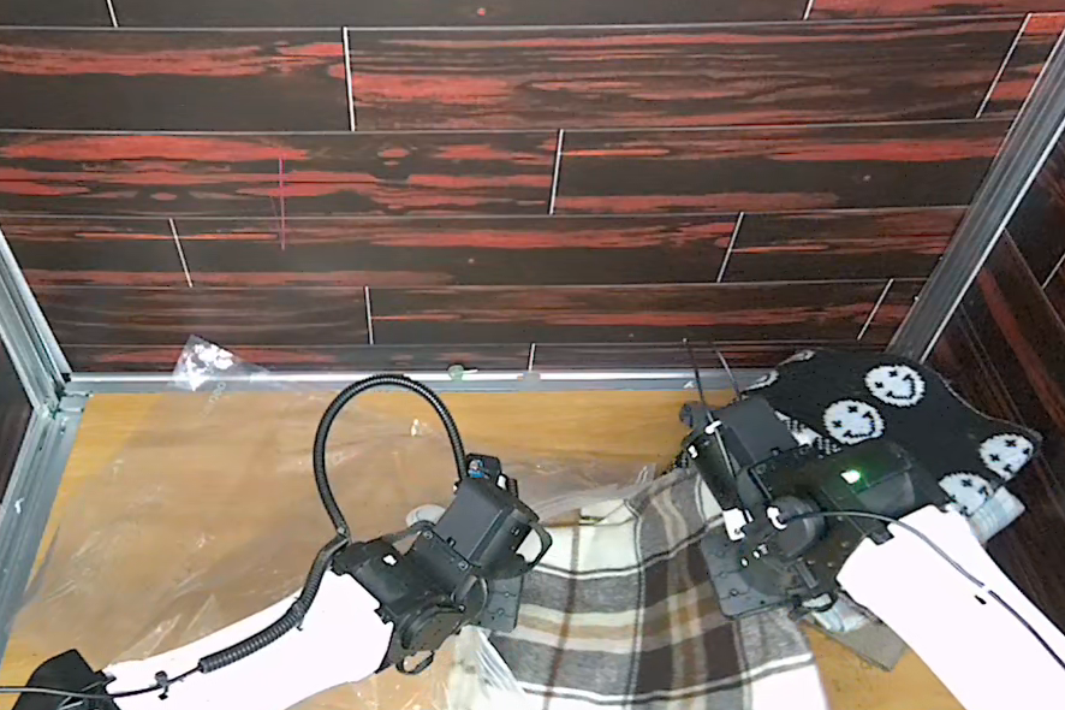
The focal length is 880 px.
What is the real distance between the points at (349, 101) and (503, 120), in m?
0.165
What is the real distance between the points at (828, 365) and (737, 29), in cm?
41.5
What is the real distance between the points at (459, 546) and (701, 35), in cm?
58.5
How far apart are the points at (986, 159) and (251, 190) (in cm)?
83.1
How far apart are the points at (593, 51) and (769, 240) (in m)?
0.344
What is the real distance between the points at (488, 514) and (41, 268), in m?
0.774
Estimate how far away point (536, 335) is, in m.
1.212
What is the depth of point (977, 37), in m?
0.878
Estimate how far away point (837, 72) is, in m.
0.908
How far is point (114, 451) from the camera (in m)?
1.149
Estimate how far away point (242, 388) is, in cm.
121.8
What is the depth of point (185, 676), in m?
0.489
